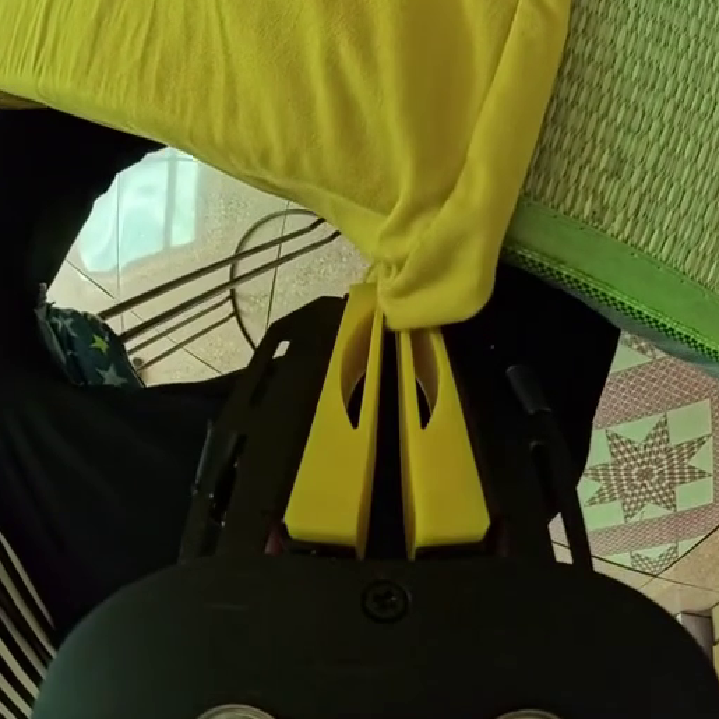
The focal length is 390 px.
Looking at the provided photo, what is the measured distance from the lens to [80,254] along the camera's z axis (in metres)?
1.584

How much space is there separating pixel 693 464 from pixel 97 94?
4.467ft

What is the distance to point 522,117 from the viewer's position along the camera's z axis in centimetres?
10.8

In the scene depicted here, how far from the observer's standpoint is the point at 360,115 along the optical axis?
13.3 centimetres

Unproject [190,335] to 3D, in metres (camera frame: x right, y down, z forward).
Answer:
(-0.614, -0.073, 1.356)

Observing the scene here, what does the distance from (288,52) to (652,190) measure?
159mm

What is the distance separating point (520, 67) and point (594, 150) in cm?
4.2

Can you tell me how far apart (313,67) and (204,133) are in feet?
0.258

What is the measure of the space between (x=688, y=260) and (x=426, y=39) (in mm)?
132

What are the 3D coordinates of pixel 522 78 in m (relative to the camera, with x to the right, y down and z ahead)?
(0.054, -0.093, 0.102)

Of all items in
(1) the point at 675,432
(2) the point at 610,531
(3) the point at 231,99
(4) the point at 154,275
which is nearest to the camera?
(3) the point at 231,99

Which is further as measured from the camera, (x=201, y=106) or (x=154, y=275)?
(x=154, y=275)

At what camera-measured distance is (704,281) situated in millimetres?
113

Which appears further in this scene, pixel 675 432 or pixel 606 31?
pixel 675 432

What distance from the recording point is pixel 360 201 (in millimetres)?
158

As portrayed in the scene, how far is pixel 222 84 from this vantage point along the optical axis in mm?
156

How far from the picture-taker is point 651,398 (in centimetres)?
80.5

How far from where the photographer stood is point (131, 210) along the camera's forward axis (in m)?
1.298

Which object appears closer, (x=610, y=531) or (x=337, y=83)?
(x=337, y=83)

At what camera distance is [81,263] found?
63.12 inches

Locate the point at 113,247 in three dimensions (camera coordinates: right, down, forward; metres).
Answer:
(-1.055, -0.435, 1.443)

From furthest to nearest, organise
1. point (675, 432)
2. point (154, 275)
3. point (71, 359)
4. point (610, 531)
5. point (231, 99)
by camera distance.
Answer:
point (154, 275), point (610, 531), point (675, 432), point (71, 359), point (231, 99)

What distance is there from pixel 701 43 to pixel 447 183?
118mm
